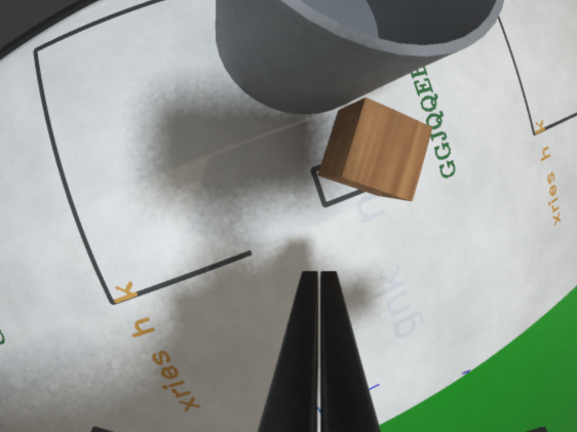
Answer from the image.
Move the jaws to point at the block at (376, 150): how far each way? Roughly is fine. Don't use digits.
Two centimetres to the right / four centimetres up.
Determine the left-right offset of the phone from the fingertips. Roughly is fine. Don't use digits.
Seventeen centimetres to the left.
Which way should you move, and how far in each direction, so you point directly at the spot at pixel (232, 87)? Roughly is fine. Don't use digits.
Four centimetres to the left / seven centimetres up.
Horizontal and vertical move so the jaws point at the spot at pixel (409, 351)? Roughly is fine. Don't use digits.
Six centimetres to the right / nine centimetres down.
